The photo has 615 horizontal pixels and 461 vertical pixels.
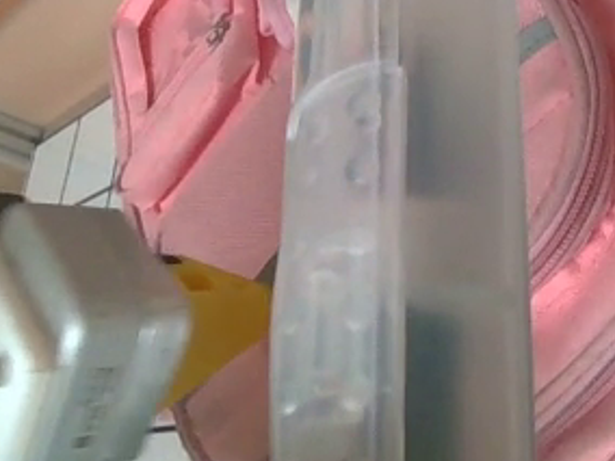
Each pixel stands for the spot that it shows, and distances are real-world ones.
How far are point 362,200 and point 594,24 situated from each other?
19.8 centimetres

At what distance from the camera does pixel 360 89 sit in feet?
0.23

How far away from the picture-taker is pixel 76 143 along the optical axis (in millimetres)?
803

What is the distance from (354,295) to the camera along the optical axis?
0.06 metres

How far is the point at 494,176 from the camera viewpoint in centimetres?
6.8

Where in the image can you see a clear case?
(393, 215)

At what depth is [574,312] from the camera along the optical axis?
0.749 ft

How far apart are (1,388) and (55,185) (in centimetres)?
67.8

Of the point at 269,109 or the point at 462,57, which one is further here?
the point at 269,109

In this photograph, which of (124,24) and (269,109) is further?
(124,24)

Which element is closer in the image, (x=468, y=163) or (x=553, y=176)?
(x=468, y=163)

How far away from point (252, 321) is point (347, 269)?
0.22m

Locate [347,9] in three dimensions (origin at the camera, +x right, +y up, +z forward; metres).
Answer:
(0.004, 0.019, 0.074)

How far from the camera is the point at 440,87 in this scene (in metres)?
0.07

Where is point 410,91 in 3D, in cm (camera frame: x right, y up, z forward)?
(0.8, 1.1, 6.8)

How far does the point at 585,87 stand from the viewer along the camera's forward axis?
226 millimetres

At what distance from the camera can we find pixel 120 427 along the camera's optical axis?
185mm

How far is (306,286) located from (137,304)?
4.16 inches
